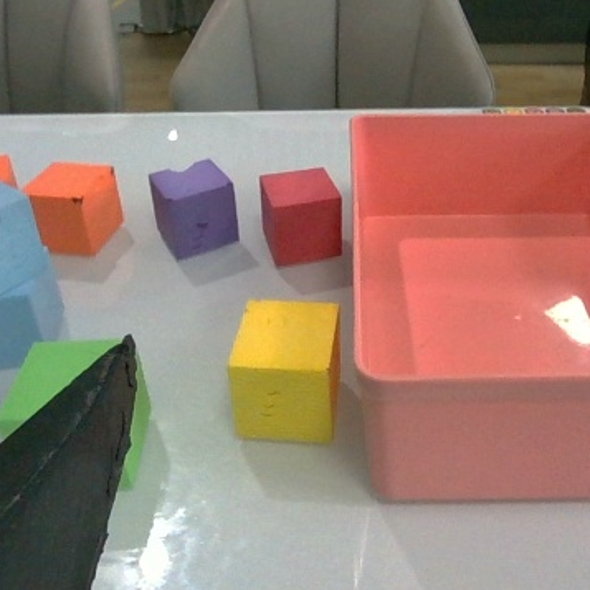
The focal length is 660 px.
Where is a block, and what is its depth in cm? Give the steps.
Location: (285, 352)
Opposite edges: (281, 441), (286, 302)
Size in pixels = √((286 − 281)² + (441 − 302)²) = 139 px
True size ≈ 8.5 cm
Depth = focal length × true size ÷ size in pixels = 660 × 8.5 ÷ 139 = 40.4 cm
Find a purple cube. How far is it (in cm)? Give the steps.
Location: (192, 200)
Opposite edges: (186, 171), (206, 249)
Size in pixels = √((206 − 186)² + (249 − 171)²) = 81 px
True size ≈ 7.2 cm
Depth = focal length × true size ÷ size in pixels = 660 × 7.2 ÷ 81 = 58.7 cm
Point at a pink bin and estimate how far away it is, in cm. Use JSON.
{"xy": [537, 261], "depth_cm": 56.7}
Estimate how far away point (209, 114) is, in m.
0.88
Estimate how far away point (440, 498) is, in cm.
36.5
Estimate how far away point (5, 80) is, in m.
1.10
